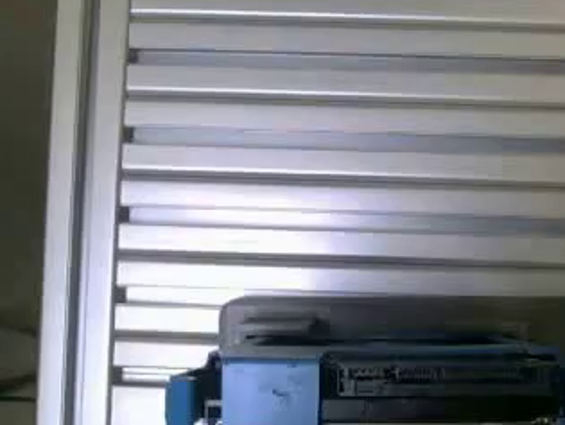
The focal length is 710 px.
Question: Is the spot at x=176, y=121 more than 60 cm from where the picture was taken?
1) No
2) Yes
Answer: 1) No

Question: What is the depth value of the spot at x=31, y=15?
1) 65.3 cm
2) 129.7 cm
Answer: 2) 129.7 cm

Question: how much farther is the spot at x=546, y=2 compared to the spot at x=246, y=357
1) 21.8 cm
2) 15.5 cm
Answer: 2) 15.5 cm

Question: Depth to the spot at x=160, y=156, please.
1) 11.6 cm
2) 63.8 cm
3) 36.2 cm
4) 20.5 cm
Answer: 3) 36.2 cm

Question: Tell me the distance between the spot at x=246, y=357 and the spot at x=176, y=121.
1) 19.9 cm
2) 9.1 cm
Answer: 1) 19.9 cm

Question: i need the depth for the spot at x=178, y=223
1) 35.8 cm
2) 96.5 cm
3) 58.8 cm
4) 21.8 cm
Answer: 1) 35.8 cm

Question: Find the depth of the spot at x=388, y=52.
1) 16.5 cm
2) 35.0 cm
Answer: 2) 35.0 cm

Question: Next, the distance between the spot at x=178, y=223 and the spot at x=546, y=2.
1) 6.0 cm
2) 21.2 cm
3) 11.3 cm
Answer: 2) 21.2 cm

